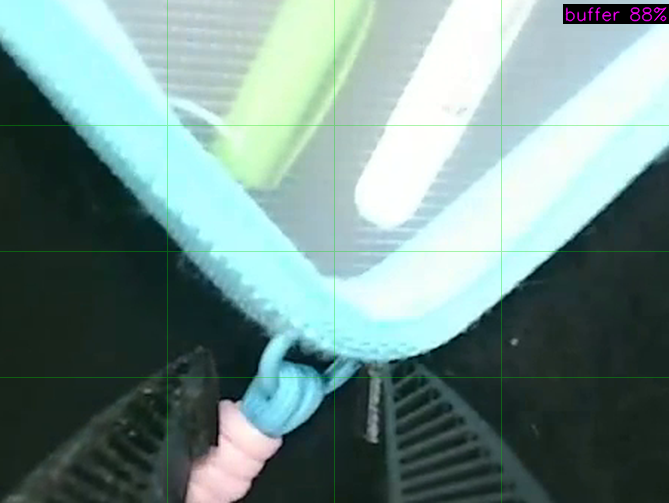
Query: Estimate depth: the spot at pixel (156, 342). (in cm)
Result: 12.8 centimetres
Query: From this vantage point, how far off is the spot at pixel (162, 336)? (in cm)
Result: 12.9 centimetres
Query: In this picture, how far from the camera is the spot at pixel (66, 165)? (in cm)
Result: 12.6 centimetres
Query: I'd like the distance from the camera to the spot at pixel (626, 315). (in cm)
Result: 13.5 centimetres
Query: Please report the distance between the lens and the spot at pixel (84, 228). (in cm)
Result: 12.7 centimetres
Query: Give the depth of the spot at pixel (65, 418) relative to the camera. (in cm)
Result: 12.7 centimetres
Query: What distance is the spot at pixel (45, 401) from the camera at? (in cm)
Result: 12.7 centimetres
